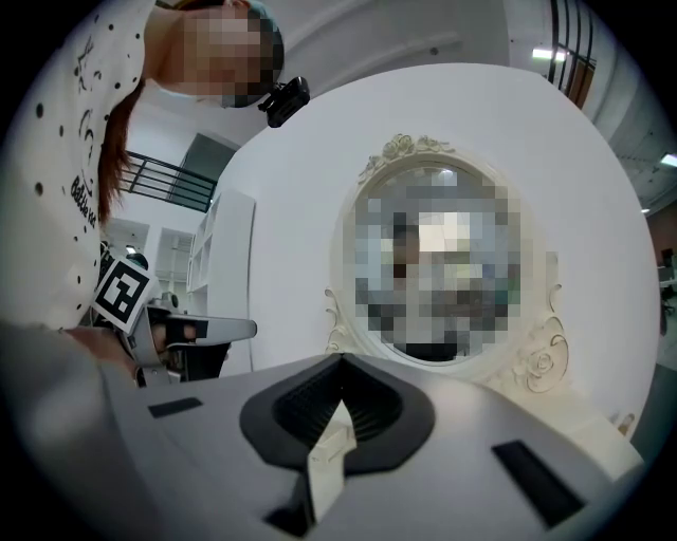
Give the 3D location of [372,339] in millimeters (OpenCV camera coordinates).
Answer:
(86, 176, 402)

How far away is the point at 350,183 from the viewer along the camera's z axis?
537 mm

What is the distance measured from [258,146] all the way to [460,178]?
1.92 meters

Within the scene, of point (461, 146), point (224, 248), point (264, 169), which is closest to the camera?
point (461, 146)

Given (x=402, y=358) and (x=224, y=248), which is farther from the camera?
(x=224, y=248)

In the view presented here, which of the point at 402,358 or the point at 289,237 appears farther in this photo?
the point at 289,237

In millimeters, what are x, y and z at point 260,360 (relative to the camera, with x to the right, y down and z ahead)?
(-467, 513, 811)

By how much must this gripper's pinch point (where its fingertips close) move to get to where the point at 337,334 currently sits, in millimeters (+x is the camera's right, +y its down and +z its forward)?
(-1, 131, 356)

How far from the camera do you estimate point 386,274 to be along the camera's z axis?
1.460ft

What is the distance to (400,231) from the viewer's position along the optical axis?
43.9 cm

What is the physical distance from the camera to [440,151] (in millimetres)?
334

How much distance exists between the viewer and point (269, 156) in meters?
1.07

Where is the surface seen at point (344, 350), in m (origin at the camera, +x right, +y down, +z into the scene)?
(0.011, 0.231, 0.451)

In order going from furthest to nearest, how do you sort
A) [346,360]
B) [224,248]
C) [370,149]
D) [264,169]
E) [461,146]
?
[264,169] → [224,248] → [370,149] → [461,146] → [346,360]

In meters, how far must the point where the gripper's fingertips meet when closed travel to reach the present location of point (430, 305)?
0.36

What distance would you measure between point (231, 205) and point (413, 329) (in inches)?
47.95

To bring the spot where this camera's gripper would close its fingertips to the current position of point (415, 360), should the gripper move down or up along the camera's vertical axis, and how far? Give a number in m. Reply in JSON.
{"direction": "down", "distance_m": 0.173}

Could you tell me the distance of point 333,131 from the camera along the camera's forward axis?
64.3 centimetres

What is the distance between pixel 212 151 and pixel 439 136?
14.807ft

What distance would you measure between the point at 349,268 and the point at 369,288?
0.09 meters

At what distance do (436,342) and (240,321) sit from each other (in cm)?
42.1

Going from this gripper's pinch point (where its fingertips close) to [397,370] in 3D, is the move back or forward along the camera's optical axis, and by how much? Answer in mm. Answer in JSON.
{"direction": "back", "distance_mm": 28}

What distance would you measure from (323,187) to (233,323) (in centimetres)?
63.0

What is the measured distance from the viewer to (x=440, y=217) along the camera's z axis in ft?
1.25

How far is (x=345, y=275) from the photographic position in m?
0.47

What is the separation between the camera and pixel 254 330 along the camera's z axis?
0.613 ft
